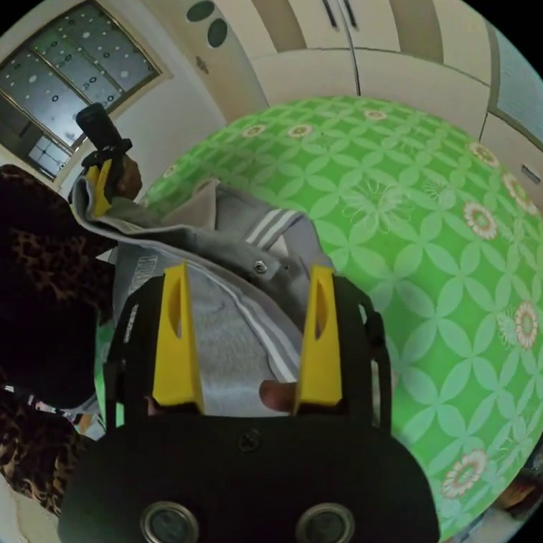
Compute the depth of the green sheet near (410, 262) in camera coordinates.
[A] 22.1 centimetres
[B] 44.6 centimetres
-> [A]
Compute the depth of the point at (392, 336) in camera coordinates.
[A] 12.6 centimetres
[B] 19.5 centimetres
-> [B]
Compute the depth of the jacket near (230, 341) in camera coordinates.
[A] 15.3 centimetres
[B] 31.5 centimetres
[C] 10.7 centimetres
[D] 22.0 centimetres
-> [D]
Compute the depth of the point at (107, 327) in camera coordinates.
[A] 31.2 centimetres
[B] 67.2 centimetres
[C] 144.9 centimetres
[D] 14.5 centimetres
-> [A]
Compute the depth of the point at (194, 221) in camera coordinates.
[A] 15.8 centimetres
[B] 22.4 centimetres
[C] 31.9 centimetres
[D] 11.1 centimetres
-> [C]
Compute the depth of the point at (267, 211) in camera coordinates.
[A] 270.2 centimetres
[B] 28.8 centimetres
[C] 60.8 centimetres
[D] 128.2 centimetres
-> [B]
Tell me the distance between the camera and the point at (358, 124).
[A] 36.2 centimetres
[B] 114.2 centimetres
[C] 64.3 centimetres
-> [A]
